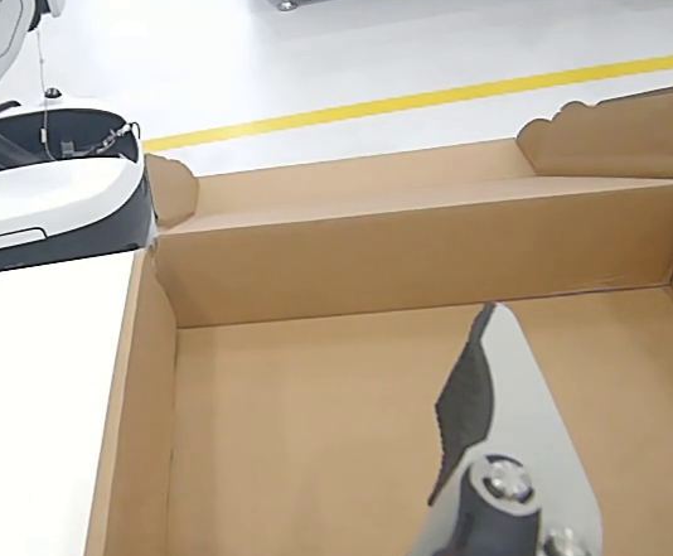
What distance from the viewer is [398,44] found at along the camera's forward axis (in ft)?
8.334

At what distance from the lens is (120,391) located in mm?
256

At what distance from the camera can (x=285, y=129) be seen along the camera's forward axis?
2089 millimetres

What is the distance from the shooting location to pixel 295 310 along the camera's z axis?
389 millimetres

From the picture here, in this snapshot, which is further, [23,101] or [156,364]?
[23,101]

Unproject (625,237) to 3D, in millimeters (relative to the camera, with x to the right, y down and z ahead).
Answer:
(164, -23, 398)

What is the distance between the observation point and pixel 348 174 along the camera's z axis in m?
0.600

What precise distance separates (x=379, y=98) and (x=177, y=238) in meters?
1.964

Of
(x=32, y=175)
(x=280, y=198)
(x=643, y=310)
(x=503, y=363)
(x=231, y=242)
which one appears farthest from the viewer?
(x=32, y=175)

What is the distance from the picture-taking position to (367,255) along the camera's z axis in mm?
382

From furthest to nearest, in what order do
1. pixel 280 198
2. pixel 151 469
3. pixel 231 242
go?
pixel 280 198 → pixel 231 242 → pixel 151 469

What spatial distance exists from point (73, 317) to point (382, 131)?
175.4 cm

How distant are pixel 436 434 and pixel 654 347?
0.441ft

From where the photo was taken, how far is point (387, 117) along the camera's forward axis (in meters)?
2.117

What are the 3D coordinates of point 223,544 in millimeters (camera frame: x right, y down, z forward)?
(-50, 124, 275)

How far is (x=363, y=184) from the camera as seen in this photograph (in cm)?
58.8

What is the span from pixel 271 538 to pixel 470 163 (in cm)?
42.7

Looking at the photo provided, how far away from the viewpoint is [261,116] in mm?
2165

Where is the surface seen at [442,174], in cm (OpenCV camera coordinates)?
(9.5, -9.5, 60.0)

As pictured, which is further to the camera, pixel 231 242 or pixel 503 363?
pixel 231 242

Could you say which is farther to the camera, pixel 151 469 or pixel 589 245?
pixel 589 245

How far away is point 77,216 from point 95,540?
45.39 inches

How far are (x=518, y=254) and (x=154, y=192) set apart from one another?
31.6 cm
